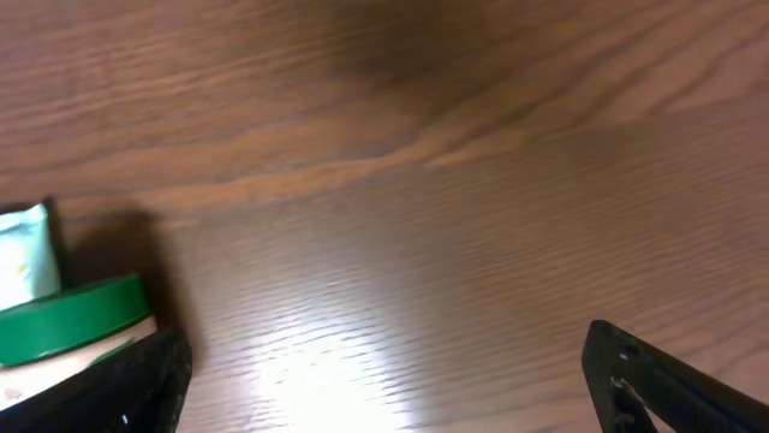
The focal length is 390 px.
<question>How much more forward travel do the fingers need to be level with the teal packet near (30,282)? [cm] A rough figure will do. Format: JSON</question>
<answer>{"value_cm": 11}</answer>
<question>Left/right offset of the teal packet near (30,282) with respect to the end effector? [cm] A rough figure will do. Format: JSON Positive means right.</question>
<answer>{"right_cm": -20}</answer>
